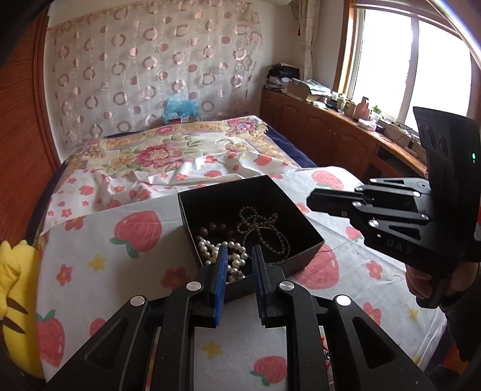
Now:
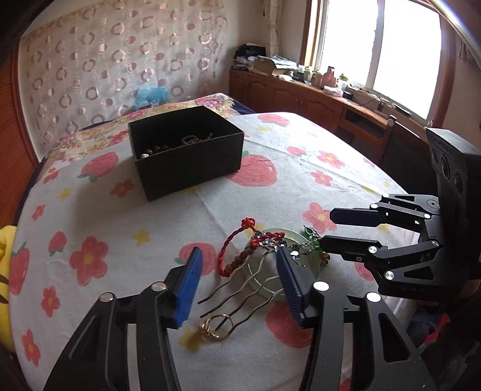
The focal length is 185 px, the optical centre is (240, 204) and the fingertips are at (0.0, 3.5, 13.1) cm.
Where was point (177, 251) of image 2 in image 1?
[251, 365]
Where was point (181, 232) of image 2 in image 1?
[252, 345]
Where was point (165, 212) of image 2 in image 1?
[234, 322]
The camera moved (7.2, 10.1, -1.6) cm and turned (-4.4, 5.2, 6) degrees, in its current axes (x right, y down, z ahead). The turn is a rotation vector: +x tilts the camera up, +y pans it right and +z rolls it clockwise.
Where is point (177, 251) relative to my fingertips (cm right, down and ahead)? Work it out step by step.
Match in image 1: (251, 365)
Lens distortion: too large to triangulate
Depth ≈ 15.8 cm
Right of the camera ≈ -5.7 cm
Down from the camera ≈ 4.2 cm
Offset = (right, down, depth) - fingertips = (-5.7, 4.2, 15.8) - (0.0, 3.5, 13.1) = (-5.7, 0.7, 2.7) cm
Would the fingertips close on that exact spot? no
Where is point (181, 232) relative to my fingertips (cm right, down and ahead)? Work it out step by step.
Match in image 1: (252, 345)
Lens distortion: too large to triangulate
Depth ≈ 17.3 cm
Right of the camera ≈ -5.8 cm
Down from the camera ≈ 2.7 cm
Offset = (right, down, depth) - fingertips = (-5.8, 2.7, 17.3) - (0.0, 3.5, 13.1) = (-5.8, -0.8, 4.2) cm
Would the fingertips close on that exact spot? no
